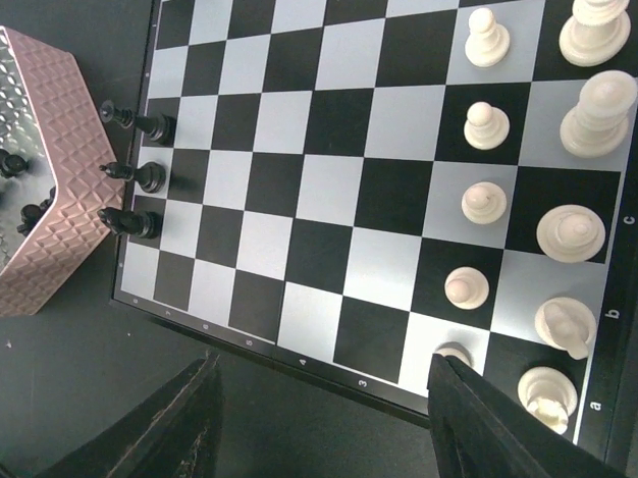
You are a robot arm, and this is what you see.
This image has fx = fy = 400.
The distance between the lens and the spot at pixel <160, 92> is 10 inches.
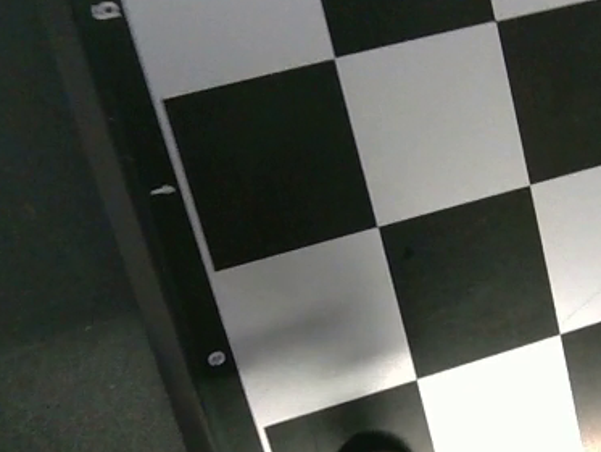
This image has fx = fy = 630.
The distance between the lens and the spot at pixel <497, 297> is 5 inches.
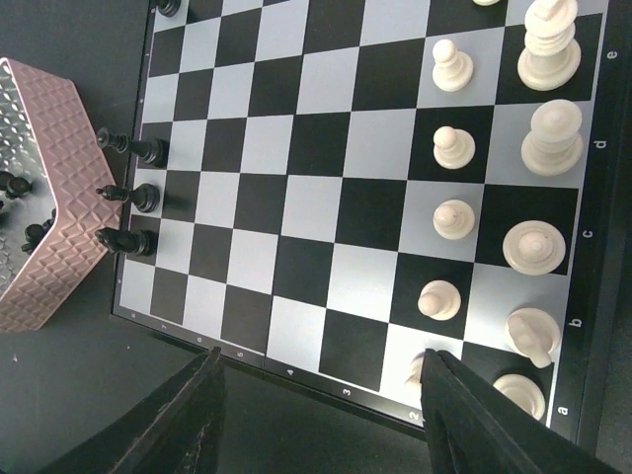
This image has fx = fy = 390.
The distance between the lens and the spot at pixel <594, 312> is 5 inches.
